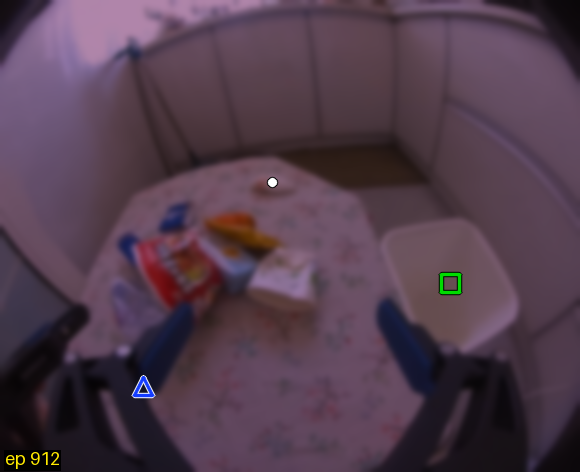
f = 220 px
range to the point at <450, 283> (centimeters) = 39.6
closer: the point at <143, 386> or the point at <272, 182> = point at <143, 386>
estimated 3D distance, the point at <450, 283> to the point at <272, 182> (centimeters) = 45.2
